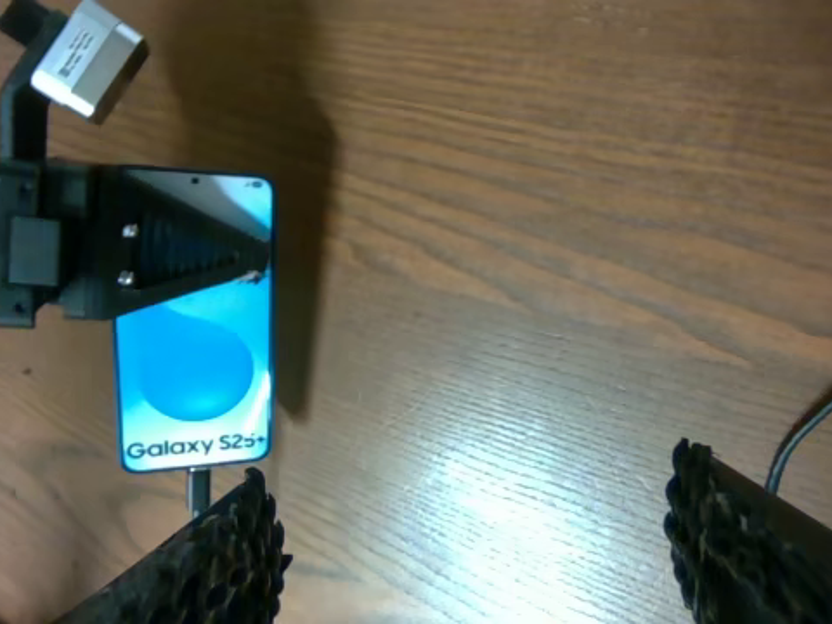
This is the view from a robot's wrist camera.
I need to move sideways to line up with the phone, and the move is 134 mm to the left.
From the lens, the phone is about 287 mm away.
